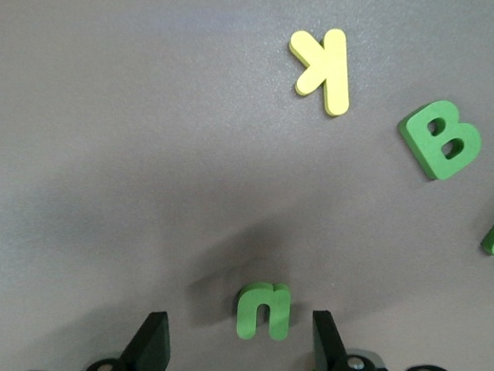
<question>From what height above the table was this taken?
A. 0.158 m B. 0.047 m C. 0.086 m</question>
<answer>A</answer>
